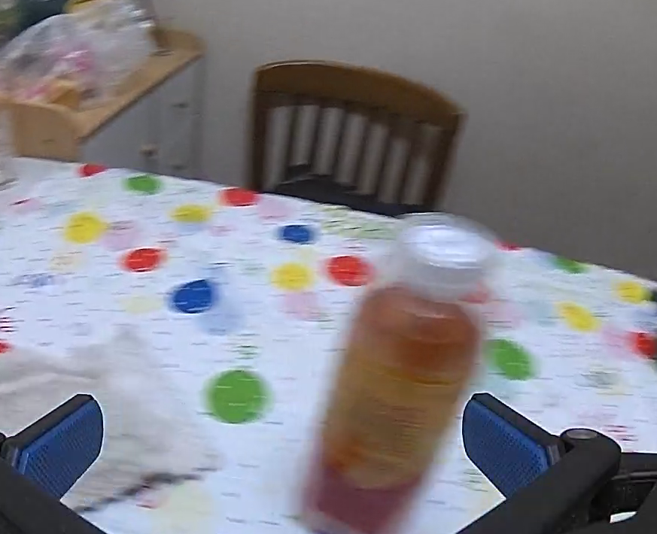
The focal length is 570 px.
range delta the point at x=140, y=159 minus the point at x=174, y=210 (cm) ... 31
the point at x=531, y=189 depth (cm) ... 123
the point at x=538, y=264 camera depth (cm) ... 58
depth to the point at x=510, y=207 (cm) ... 126
camera range to the point at x=149, y=346 (cm) ... 39
line length the point at x=140, y=159 to the point at x=174, y=210 (cm) ... 36
camera depth of the point at x=500, y=63 (cm) ... 109
